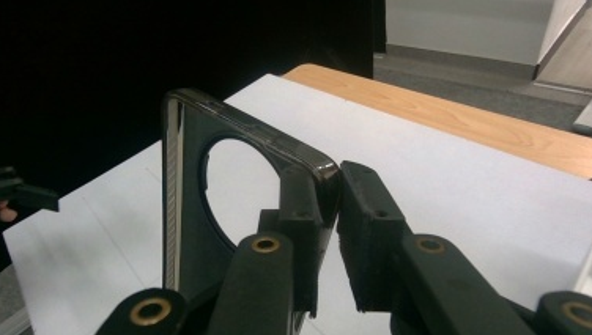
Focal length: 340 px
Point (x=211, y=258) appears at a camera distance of 6.6 inches.
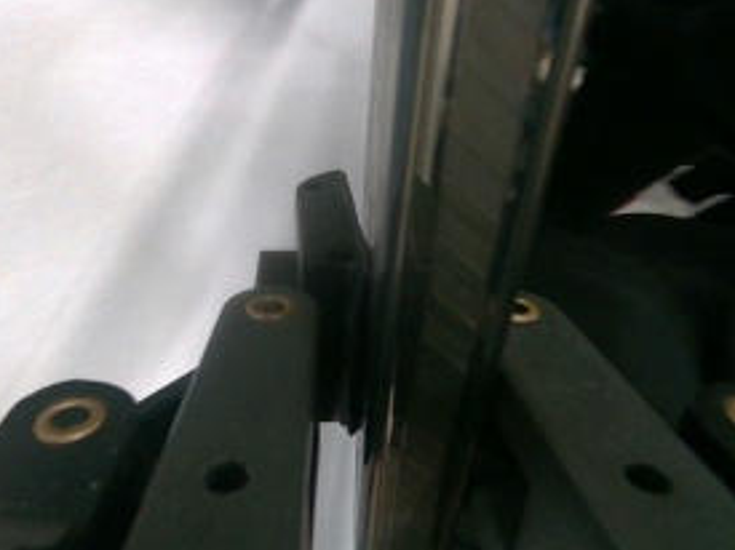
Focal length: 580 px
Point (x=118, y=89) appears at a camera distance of 8.1 inches.
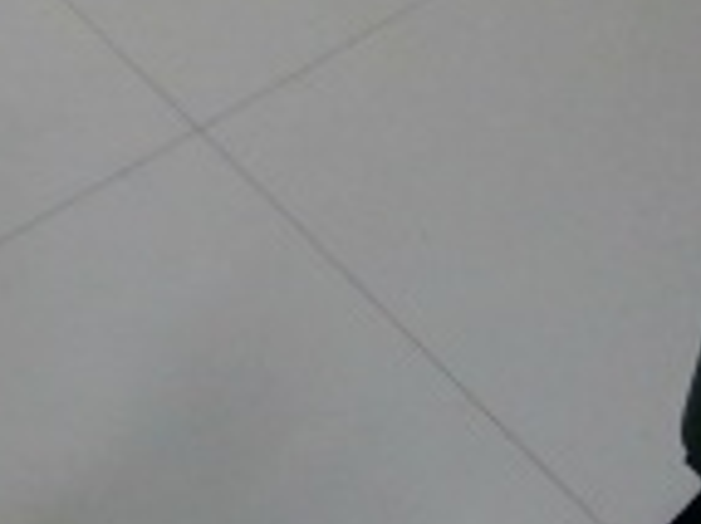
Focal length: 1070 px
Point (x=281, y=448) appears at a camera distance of 6.9 inches.
